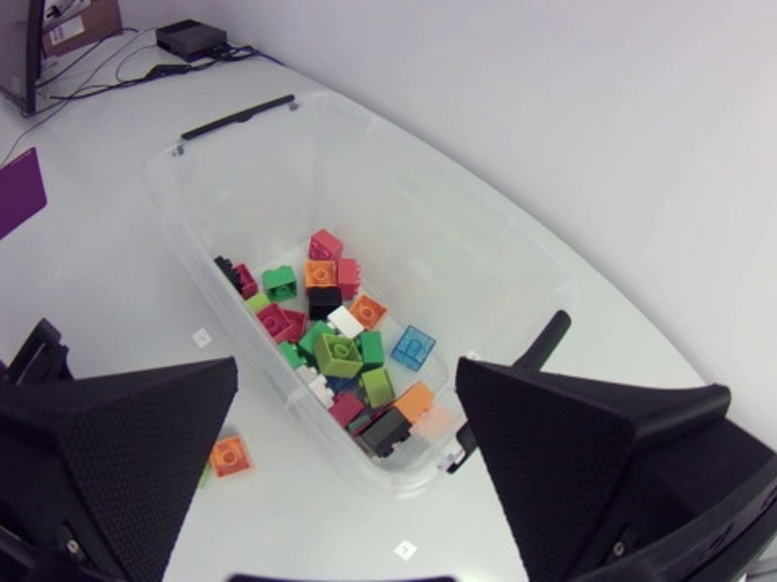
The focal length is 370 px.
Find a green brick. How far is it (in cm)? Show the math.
Location: (339, 358)
Opposite edges: (316, 355), (358, 355)
Size in pixels = 358 - 316 = 42 px
True size ≈ 3.6 cm
Depth = focal length × true size / size in pixels = 370 × 3.6 / 42 = 31.7 cm
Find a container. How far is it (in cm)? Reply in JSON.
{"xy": [295, 172], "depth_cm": 35.0}
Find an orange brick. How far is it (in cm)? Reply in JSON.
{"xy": [368, 309], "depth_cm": 36.3}
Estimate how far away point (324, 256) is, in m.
0.392
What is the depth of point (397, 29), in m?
0.501
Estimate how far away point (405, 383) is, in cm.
34.1
